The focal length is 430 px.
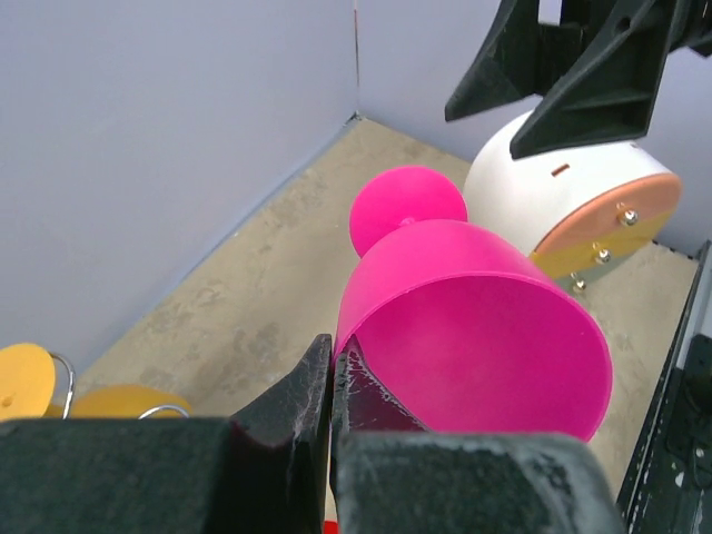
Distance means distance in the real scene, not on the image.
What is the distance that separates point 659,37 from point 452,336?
193 mm

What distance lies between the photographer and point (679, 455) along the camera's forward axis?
1.831 ft

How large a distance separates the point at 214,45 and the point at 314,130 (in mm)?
303

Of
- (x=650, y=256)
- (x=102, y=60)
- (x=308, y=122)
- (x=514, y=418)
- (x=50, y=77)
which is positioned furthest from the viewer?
(x=308, y=122)

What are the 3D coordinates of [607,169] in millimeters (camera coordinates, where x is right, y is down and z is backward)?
(289, -119, -503)

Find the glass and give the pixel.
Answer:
(478,323)

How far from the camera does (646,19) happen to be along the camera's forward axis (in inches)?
8.61

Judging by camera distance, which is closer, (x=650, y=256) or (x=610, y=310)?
(x=610, y=310)

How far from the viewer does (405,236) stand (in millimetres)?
157

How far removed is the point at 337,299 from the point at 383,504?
68.0 centimetres

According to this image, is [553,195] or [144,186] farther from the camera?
[144,186]

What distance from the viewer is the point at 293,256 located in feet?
2.491

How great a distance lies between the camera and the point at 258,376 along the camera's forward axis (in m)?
0.637

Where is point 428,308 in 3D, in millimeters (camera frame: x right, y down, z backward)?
(30, 17, -193)

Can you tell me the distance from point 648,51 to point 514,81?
98 millimetres

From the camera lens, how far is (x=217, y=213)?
757 millimetres

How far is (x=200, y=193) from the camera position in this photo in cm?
70.7

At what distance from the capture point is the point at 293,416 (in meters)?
0.080
